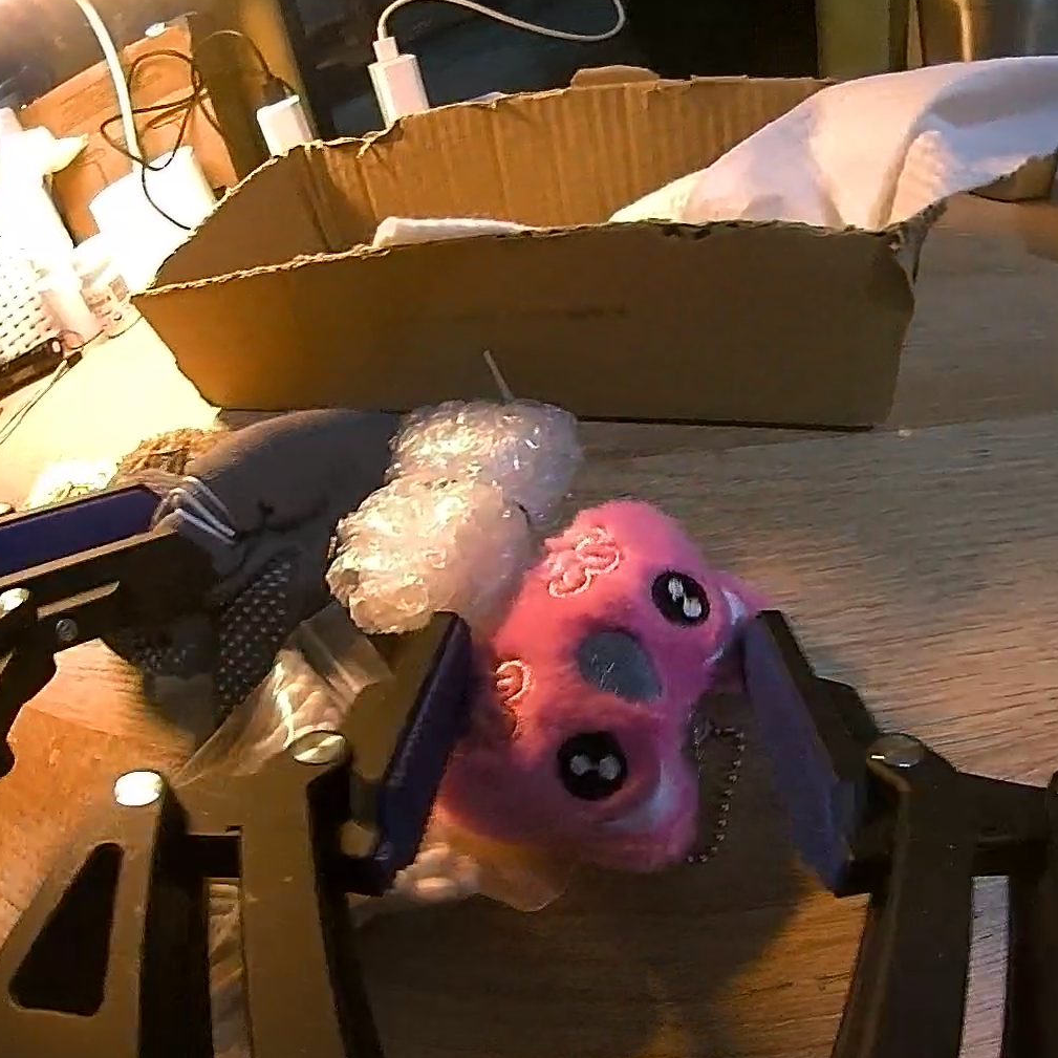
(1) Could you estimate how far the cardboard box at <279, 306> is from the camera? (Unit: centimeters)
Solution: around 17.3 cm
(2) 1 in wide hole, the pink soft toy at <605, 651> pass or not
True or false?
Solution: false
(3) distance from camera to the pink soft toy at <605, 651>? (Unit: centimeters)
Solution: around 10.4 cm
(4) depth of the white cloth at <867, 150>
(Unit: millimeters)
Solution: around 152 mm
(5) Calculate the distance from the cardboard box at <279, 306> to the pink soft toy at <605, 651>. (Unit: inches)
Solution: around 5.6 in
